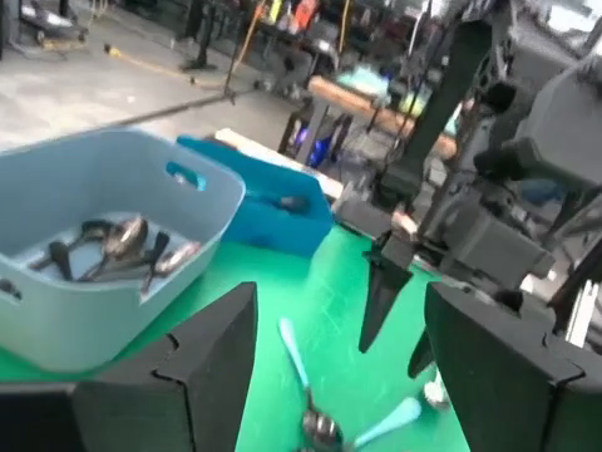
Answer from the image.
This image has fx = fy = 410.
How far into the scene is the surface at x=74, y=25, counting from the camera? Use meters. Roughly is fine. Answer in JSON.
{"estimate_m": 3.54}
Give me the range from the camera to the surface at x=531, y=236. Use meters. Roughly is fine. Answer in JSON.
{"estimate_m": 0.26}
Out of the surface at x=284, y=313 and the surface at x=269, y=170, which one is the farther away? Answer in JSON.
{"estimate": "surface at x=269, y=170"}
From this vantage point, how far off is the surface at x=33, y=363? Use meters. Roughly is fine. Answer in JSON.
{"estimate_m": 0.32}
hey which is further back, the surface at x=529, y=300 or the surface at x=329, y=167
Answer in JSON.
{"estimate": "surface at x=329, y=167"}
